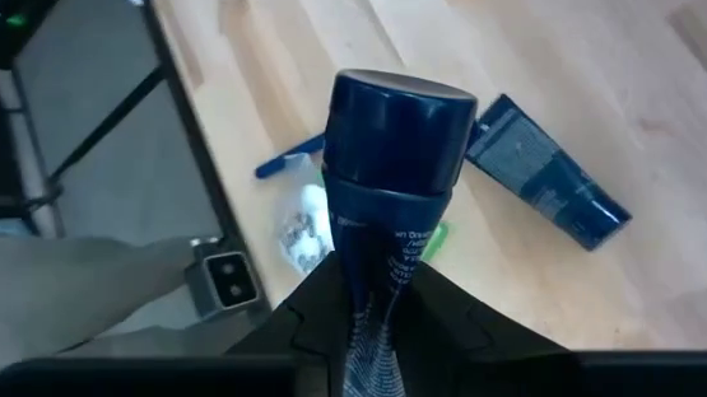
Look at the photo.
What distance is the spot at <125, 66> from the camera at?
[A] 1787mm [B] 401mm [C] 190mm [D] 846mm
A
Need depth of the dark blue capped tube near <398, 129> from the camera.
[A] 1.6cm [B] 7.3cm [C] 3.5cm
B
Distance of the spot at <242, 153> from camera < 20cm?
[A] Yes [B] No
B
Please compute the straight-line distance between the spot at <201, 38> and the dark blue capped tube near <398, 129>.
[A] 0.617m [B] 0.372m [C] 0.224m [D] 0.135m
B
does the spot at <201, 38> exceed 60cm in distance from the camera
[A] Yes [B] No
B
